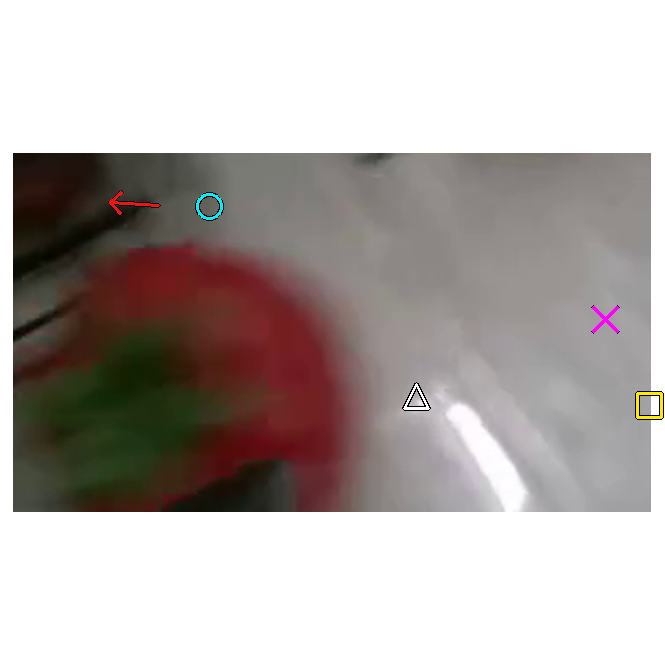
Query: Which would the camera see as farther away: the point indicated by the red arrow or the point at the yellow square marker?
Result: The more distant is the point indicated by the red arrow.
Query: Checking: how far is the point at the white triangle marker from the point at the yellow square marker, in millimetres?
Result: Roughly 67 mm in a straight line.
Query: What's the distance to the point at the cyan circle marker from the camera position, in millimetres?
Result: It's roughly 232 mm from the lens.
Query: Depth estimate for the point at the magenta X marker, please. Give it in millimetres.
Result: About 204 mm from the camera.
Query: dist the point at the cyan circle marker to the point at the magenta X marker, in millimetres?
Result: Looks like 126 mm.
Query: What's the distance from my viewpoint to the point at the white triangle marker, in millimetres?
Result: It's roughly 201 mm from the lens.
